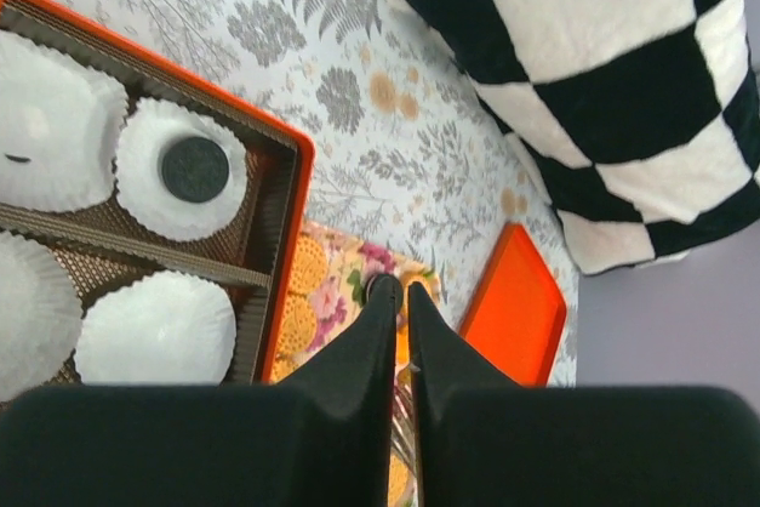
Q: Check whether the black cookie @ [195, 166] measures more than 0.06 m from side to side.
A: no
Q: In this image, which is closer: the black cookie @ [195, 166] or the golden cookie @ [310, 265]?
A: the black cookie
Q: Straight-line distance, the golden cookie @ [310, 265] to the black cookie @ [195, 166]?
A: 0.122 m
